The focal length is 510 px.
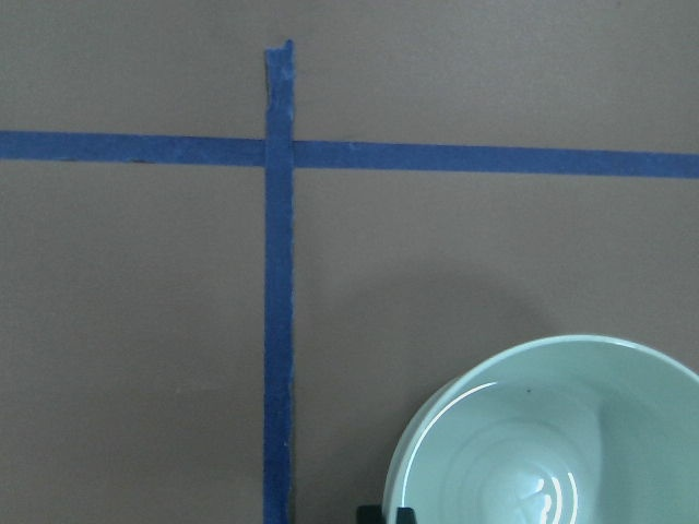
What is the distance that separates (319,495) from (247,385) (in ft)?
0.147

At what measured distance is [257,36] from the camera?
181 millimetres

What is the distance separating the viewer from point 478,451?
18.3cm

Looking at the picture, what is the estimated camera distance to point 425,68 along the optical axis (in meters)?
0.188

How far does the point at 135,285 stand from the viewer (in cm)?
17.2

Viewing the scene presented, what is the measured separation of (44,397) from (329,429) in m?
0.095

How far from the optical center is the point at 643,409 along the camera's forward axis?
0.171 m

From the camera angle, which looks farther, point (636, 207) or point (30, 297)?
point (636, 207)

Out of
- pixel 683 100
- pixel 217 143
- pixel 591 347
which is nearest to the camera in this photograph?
pixel 591 347

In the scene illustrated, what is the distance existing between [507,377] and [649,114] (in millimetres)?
117

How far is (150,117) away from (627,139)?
17.7cm

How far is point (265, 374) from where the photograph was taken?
6.88 inches

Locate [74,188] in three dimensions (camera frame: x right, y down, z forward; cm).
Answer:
(-9.3, -2.6, 17.1)

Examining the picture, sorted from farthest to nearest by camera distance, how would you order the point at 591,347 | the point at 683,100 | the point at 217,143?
1. the point at 683,100
2. the point at 217,143
3. the point at 591,347

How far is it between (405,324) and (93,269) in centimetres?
10.8

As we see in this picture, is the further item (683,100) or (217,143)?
(683,100)

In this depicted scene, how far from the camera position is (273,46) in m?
0.182

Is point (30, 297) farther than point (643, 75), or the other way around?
point (643, 75)

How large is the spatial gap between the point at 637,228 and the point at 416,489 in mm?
127

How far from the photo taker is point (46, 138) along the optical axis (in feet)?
0.561

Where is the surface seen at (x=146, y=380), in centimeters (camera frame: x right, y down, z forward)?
(-6.8, 3.9, 17.0)

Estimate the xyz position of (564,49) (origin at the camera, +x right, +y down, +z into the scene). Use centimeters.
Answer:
(8.2, -8.3, 19.5)

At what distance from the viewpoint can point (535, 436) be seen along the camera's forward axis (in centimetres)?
18.6
